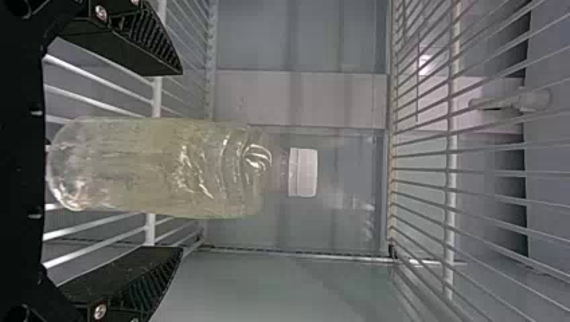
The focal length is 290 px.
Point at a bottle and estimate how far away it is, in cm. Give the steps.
Position in the image: (175, 167)
Endpoints: (155, 212), (162, 119)
Size in the image = sqrt((162 - 155)^2 + (212 - 119)^2) = 93 px
True size ≈ 5.4 cm
Depth = focal length * true size / size in the image = 290 * 5.4 / 93 = 16.8 cm
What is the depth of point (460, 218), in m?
0.45
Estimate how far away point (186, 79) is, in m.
0.45
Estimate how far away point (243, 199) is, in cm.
16.3
